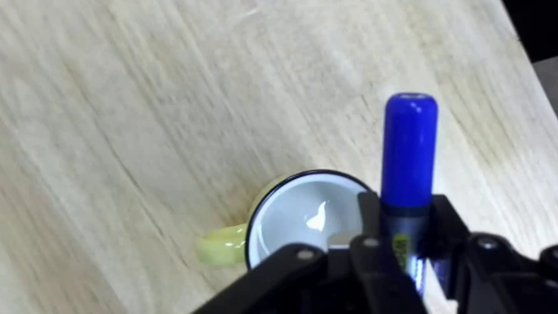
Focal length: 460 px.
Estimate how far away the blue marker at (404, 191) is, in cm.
16.6
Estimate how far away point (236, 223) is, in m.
0.362
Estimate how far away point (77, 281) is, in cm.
34.1
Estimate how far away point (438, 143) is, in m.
0.394
